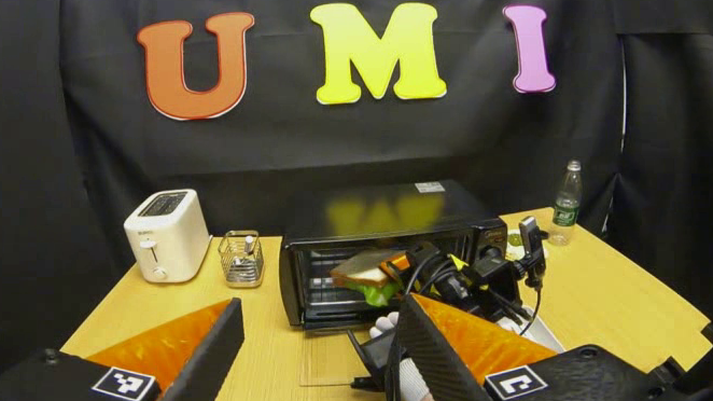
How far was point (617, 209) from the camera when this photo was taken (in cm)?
89.2

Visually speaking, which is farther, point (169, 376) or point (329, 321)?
point (329, 321)

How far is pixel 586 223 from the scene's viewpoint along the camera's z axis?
97.6 centimetres

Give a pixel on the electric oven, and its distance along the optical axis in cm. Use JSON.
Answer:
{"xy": [394, 237], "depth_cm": 43.9}

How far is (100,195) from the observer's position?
74.9 cm

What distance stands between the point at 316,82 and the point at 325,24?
6.55 inches

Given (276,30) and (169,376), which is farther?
(276,30)

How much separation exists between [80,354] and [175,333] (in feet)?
1.643

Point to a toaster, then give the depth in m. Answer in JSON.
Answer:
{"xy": [166, 250], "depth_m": 0.552}

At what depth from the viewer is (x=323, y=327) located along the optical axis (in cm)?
48.6

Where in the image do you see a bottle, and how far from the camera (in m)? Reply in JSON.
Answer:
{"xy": [565, 196], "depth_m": 0.625}

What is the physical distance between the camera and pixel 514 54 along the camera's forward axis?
76.8cm

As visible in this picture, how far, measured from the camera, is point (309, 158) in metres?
0.787

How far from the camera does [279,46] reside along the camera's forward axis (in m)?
0.710

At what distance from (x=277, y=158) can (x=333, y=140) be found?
140 mm

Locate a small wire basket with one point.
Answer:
(243, 259)

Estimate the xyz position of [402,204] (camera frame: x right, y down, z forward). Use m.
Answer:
(0.072, 0.008, 0.535)

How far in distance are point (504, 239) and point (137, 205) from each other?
0.857 metres

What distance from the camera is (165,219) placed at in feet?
1.779

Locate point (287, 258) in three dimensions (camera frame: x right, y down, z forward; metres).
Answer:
(-0.088, 0.086, 0.435)

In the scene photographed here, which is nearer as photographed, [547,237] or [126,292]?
[126,292]
